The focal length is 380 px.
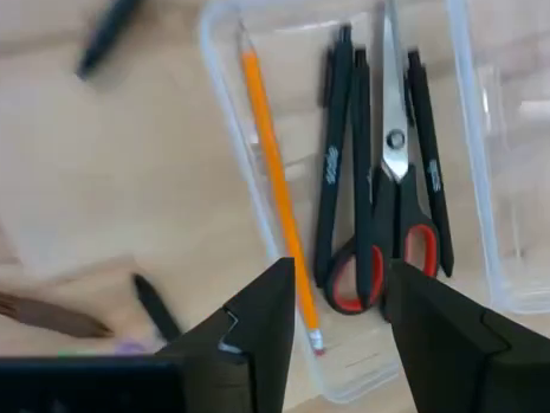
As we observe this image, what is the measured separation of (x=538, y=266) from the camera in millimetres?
283

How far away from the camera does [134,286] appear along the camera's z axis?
0.685ft

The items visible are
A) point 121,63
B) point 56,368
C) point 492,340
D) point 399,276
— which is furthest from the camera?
point 121,63

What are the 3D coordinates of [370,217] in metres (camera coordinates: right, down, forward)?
(0.056, 0.006, 0.220)

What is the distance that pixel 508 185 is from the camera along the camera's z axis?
0.260 metres

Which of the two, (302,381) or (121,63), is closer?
(121,63)

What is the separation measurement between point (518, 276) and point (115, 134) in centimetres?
29.4

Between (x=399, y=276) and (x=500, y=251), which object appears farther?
(x=500, y=251)

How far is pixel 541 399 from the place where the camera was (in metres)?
0.043

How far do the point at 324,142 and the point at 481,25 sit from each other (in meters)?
0.127

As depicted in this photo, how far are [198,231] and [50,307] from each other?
0.080 metres

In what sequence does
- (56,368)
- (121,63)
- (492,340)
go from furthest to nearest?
1. (121,63)
2. (492,340)
3. (56,368)

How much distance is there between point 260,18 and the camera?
196 mm

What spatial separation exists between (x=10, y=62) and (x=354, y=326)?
232 mm

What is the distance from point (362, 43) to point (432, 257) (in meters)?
0.136

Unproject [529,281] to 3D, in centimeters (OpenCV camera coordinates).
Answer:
(20.0, 5.9, 28.3)

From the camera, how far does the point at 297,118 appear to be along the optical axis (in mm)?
211

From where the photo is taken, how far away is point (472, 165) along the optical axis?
9.80 inches

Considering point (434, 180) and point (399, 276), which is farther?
point (434, 180)

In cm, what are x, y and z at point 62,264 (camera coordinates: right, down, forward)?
(-10.5, 2.9, 19.8)

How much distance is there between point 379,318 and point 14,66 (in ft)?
0.795

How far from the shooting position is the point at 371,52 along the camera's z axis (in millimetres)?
213

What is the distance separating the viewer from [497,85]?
240 mm
